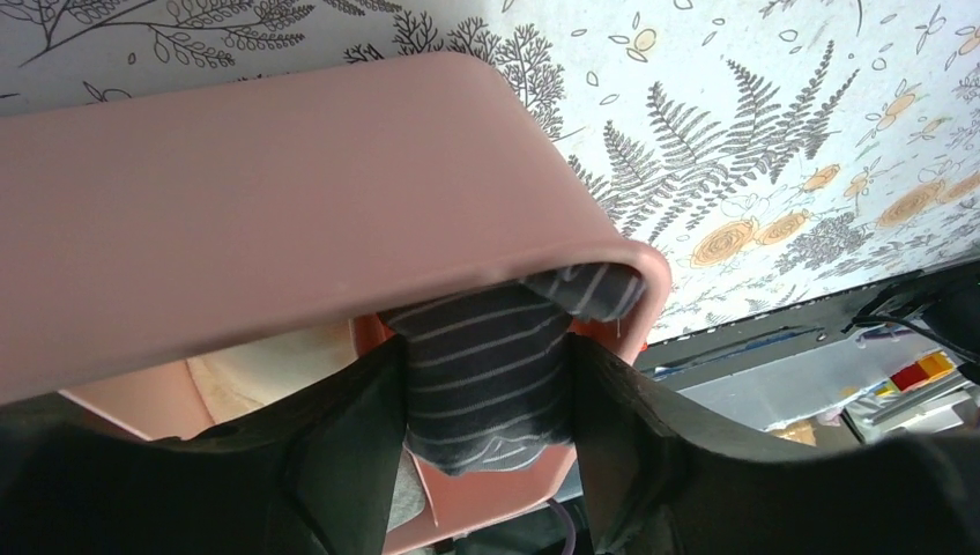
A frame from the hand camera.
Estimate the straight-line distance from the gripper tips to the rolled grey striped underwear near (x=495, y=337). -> The rolled grey striped underwear near (x=495, y=337) is 3.8 cm away.
